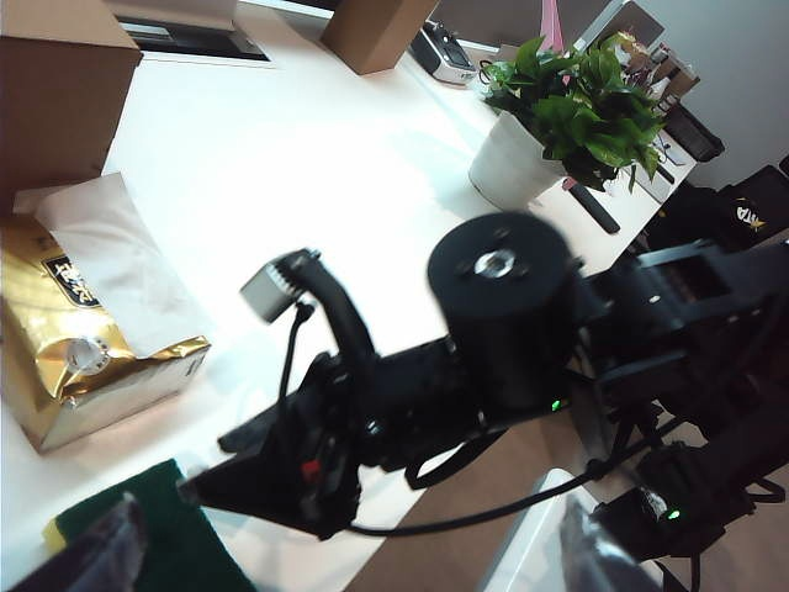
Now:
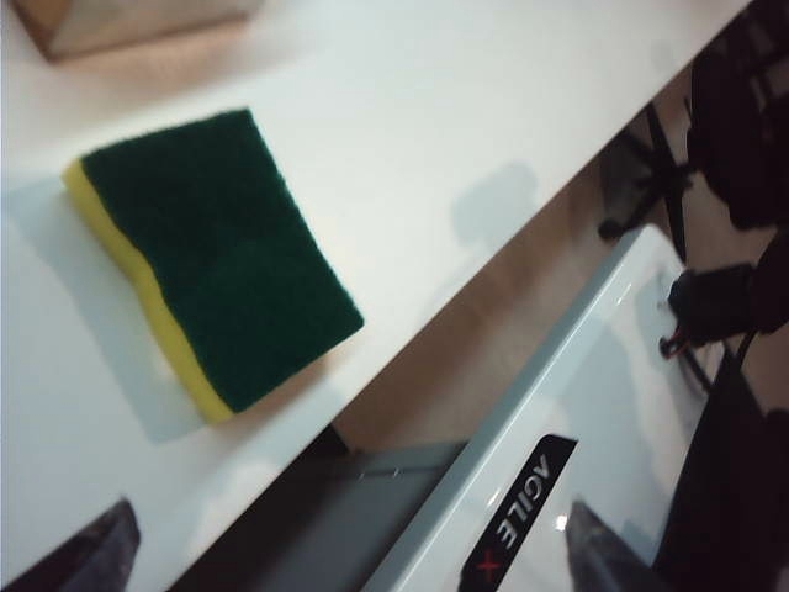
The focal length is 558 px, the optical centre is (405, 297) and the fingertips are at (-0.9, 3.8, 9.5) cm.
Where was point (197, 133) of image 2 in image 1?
[135, 484]
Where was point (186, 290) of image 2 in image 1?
out of view
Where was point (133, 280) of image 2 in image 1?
out of view
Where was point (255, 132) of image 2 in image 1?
[177, 473]
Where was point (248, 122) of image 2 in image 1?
[172, 467]
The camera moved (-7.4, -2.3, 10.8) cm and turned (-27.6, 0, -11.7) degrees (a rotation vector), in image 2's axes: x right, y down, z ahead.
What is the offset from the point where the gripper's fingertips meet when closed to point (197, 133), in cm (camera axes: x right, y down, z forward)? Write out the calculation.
In image 1: (135, 484)
Lens distortion: small
Corrected for the turn = (135, 484) rotated by (27.6, 0, 11.7) degrees = (136, 152)
Parallax in x = 136 − 197 = -61 px
Pixels from centre = 136 − 405 = -269 px
Depth = (focal length × move right − pixels from centre × move ahead) / parallax = (558 × (-7.4) − (-269) × 10.8) / (-61) = (-4129.2 − (-2905.2)) / (-61) = -1224 / (-61) = 20.1 cm
Right of the camera = (x − centre x) × depth / focal length = (197 − 405) × 20.1 / 558 = -7.5 cm
Down from the camera = (y − centre y) × depth / focal length = (133 − 297) × 20.1 / 558 = -5.9 cm
Offset = (right, down, depth) − fingertips = (-7.5, -5.9, 20.1) − (-0.9, 3.8, 9.5) = (-6.6, -9.7, 10.6) cm
Between the fingers? no
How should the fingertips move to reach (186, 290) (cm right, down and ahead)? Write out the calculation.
In image 1: out of view, so can't triangulate
Depth ≈ 19.4 cm
Right of the camera = (x − centre x) × depth / focal length = (186 − 405) × 19.4 / 558 = -7.6 cm
Down from the camera = (y − centre y) × depth / focal length = (290 − 297) × 19.4 / 558 = -0.2 cm
Offset = (right, down, depth) − fingertips = (-7.6, -0.2, 19.4) − (-0.9, 3.8, 9.5) = (-6.7, -4.0, 9.9) cm
Between the fingers? no
